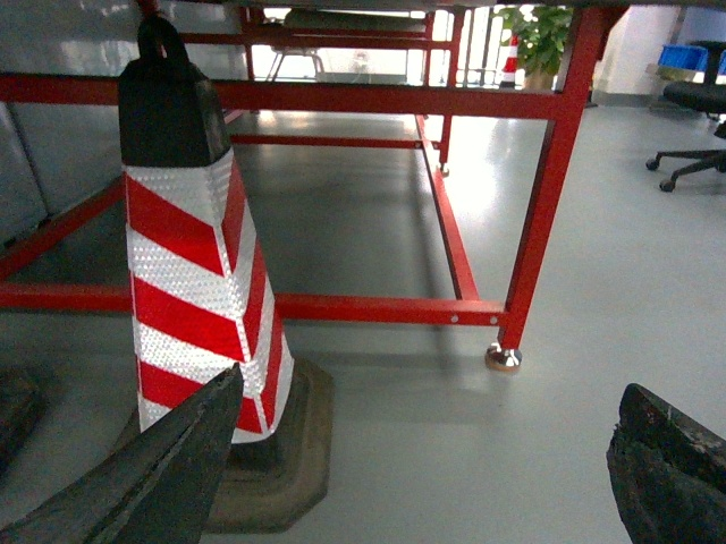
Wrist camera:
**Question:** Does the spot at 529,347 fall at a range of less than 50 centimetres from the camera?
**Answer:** no

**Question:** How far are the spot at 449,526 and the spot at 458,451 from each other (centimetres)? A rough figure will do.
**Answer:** 14 centimetres

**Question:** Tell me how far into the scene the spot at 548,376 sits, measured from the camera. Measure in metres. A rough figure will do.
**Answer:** 0.95 metres

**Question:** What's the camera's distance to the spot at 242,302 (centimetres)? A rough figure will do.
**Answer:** 59 centimetres

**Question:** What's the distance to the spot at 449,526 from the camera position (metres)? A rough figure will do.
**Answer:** 0.68 metres

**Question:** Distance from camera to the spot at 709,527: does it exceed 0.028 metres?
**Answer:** yes

